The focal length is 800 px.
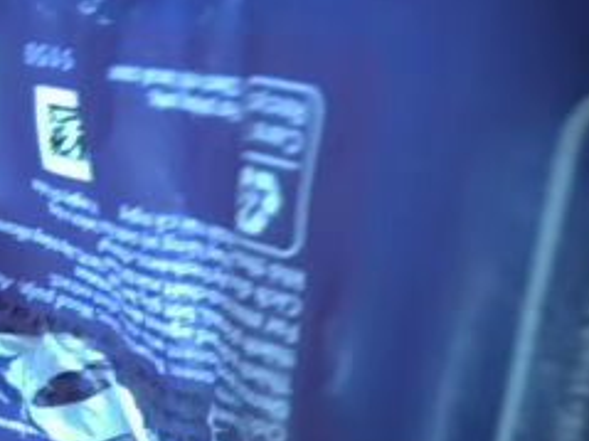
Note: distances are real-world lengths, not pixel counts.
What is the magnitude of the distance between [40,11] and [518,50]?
0.054 m

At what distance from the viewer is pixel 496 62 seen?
0.173ft

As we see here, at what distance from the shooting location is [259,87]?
2.65 inches

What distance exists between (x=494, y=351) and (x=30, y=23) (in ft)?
0.200

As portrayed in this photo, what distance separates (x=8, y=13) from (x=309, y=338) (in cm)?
5.2

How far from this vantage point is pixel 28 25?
8.9cm

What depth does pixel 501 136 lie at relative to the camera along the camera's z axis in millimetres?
52

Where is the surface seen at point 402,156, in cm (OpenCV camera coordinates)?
(0.8, -0.5, 5.7)

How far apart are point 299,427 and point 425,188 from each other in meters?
0.021

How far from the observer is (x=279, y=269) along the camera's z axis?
64 millimetres

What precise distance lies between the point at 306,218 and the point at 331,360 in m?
0.011

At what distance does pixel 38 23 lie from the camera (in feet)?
0.288

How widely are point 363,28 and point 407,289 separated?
0.020m

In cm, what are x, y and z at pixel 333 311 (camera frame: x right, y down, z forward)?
(0.3, 0.7, 6.0)

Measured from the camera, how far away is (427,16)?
0.057m

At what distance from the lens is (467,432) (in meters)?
0.053

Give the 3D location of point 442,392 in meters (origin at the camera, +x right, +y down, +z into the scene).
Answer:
(0.010, 0.012, 0.054)

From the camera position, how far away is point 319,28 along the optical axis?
2.49 inches
